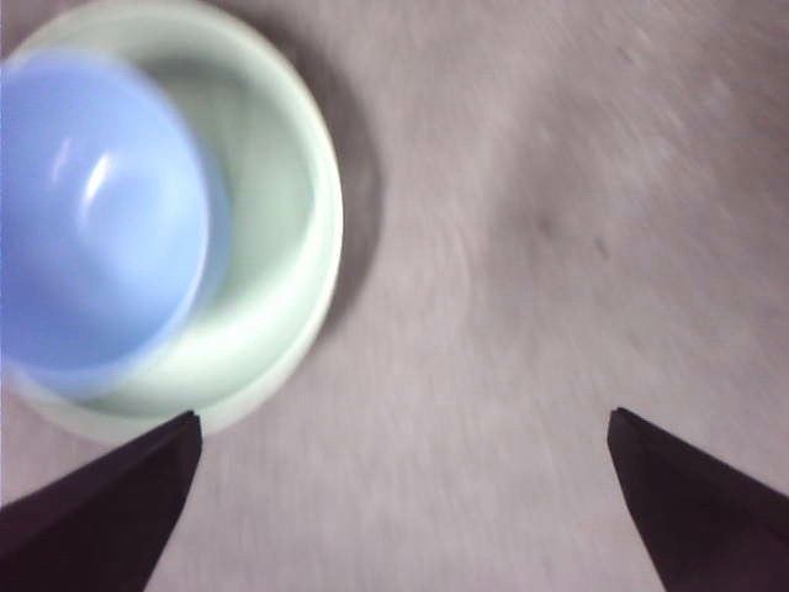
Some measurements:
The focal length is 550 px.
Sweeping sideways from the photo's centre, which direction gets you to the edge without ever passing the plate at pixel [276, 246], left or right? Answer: Right.
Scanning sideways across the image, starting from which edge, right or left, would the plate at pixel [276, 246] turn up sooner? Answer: Left.
